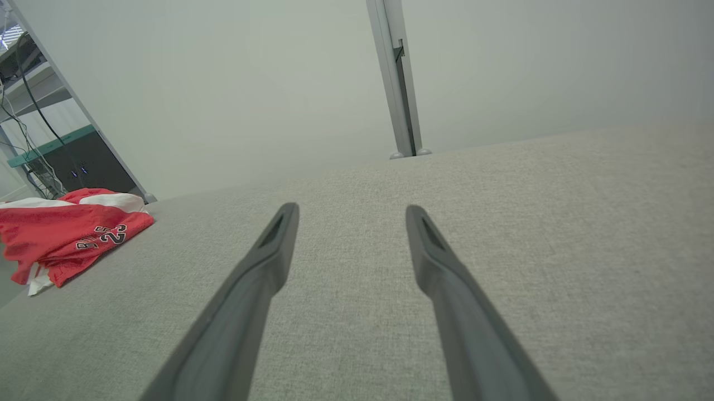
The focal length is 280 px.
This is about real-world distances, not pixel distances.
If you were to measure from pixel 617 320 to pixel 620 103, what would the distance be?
24.41 inches

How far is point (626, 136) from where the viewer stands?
31.5cm

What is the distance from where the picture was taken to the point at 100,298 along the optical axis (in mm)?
311

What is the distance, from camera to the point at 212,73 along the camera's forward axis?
716 millimetres

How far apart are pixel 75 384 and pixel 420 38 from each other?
2.361 ft

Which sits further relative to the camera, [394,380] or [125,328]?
[125,328]

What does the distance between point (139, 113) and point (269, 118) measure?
46.3 centimetres

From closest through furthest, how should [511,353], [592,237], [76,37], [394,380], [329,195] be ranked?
[511,353], [394,380], [592,237], [329,195], [76,37]

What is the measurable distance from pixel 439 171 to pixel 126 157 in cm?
113.7

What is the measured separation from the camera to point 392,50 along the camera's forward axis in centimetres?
60.0

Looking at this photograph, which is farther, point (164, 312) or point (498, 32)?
point (498, 32)

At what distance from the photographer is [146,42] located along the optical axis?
0.703 m

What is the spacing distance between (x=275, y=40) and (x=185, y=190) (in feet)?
2.168

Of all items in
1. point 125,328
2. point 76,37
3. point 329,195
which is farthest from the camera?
point 76,37

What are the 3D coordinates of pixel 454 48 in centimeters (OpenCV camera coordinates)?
(20.7, -31.2, 56.2)

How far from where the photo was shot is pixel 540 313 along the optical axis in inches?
6.62

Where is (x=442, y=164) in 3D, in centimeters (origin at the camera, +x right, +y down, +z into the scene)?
(11.8, -4.5, 36.9)

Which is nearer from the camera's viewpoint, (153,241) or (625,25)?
(153,241)

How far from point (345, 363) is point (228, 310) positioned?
14.1 centimetres

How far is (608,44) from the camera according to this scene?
0.494 m

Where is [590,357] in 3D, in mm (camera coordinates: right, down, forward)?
(129, 89, 142)

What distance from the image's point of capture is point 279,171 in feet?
2.758

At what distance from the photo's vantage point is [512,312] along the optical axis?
17.4 cm
